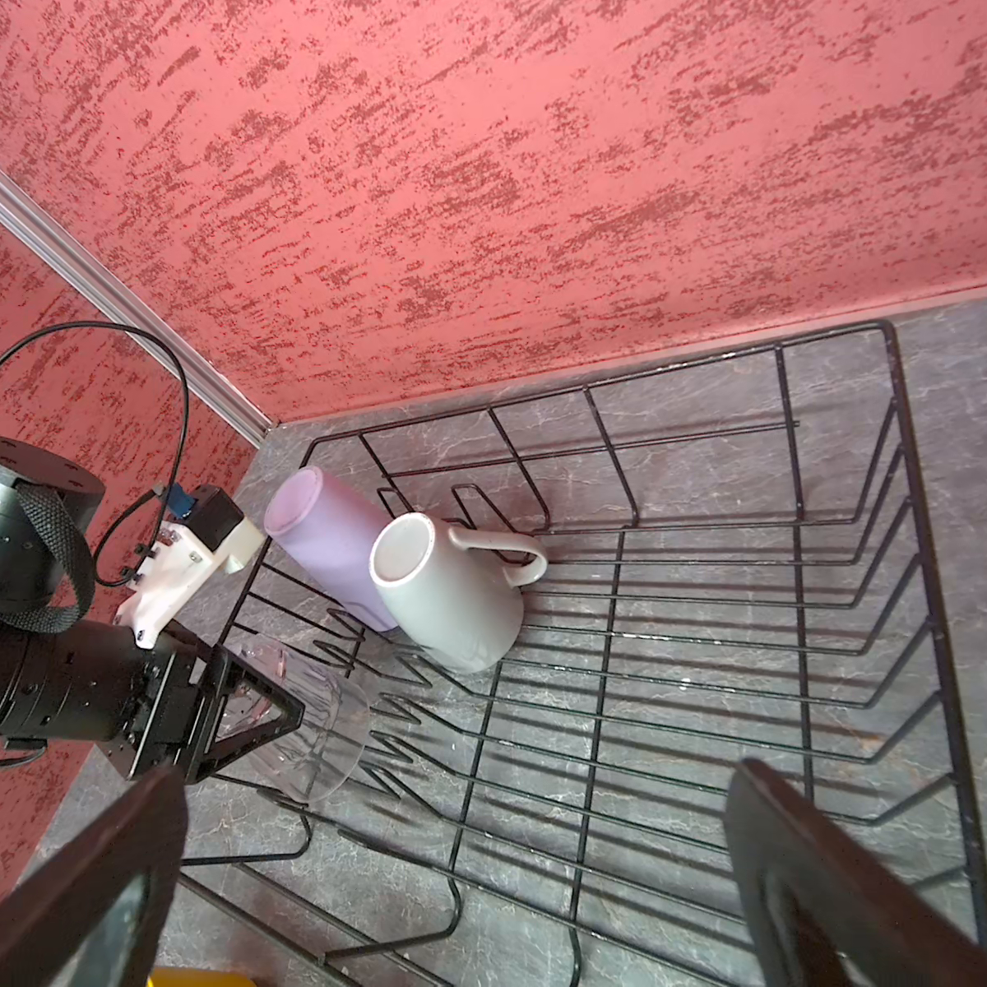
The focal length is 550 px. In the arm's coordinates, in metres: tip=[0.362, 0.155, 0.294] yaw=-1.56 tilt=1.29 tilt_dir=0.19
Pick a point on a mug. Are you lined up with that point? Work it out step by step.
Mug: at (449, 590)
Going straight down, the gripper lands at: (761, 976)
Error right in the image ≈ -0.105 m
Error up in the image ≈ 0.175 m
Image right, in the arm's axes = (cos(yaw), sin(yaw)) = (cos(-1.56), sin(-1.56)) = (0.011, -1.000)
Image up, in the arm's axes = (-sin(yaw), cos(yaw)) = (1.000, 0.011)
Move = error right × image right + error up × image up = -0.105 × (0.011, -1.000) + 0.175 × (1.000, 0.011) = (0.174, 0.107) m
Target = tip + move = (0.362, 0.155) + (0.174, 0.107) = (0.536, 0.262) m
Length of the move = √(0.174² + 0.107²) = 0.204 m
Lined up (within 0.02 m)? 0.204 ≥ 0.02, so no
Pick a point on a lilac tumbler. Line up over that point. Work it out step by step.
Lilac tumbler: at (322, 522)
Going straight down, the gripper lands at: (761, 976)
Error right in the image ≈ -0.189 m
Error up in the image ≈ 0.237 m
Image right, in the arm's axes = (cos(yaw), sin(yaw)) = (cos(-1.56), sin(-1.56)) = (0.011, -1.000)
Image up, in the arm's axes = (-sin(yaw), cos(yaw)) = (1.000, 0.011)
Move = error right × image right + error up × image up = -0.189 × (0.011, -1.000) + 0.237 × (1.000, 0.011) = (0.235, 0.192) m
Target = tip + move = (0.362, 0.155) + (0.235, 0.192) = (0.597, 0.347) m
Length of the move = √(0.235² + 0.192²) = 0.303 m
Lined up before the move (within 0.02 m)? 0.303 ≥ 0.02, so no
